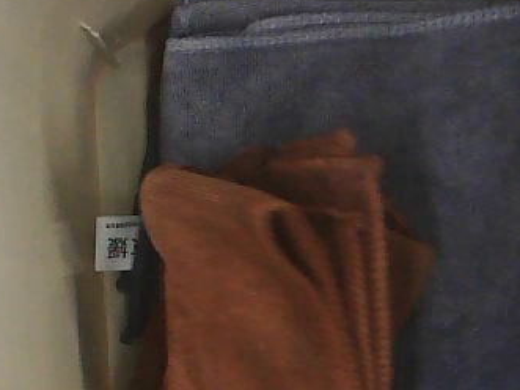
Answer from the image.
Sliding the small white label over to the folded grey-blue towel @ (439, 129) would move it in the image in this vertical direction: up.
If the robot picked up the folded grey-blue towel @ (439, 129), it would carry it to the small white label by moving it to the left in the frame.
